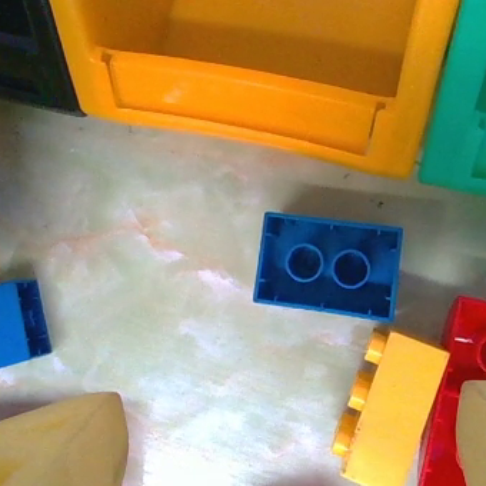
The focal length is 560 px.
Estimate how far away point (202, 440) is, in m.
0.21
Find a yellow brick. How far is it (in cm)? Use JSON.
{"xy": [390, 409], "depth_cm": 17.2}
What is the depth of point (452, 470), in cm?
17.6
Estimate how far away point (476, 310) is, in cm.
18.0
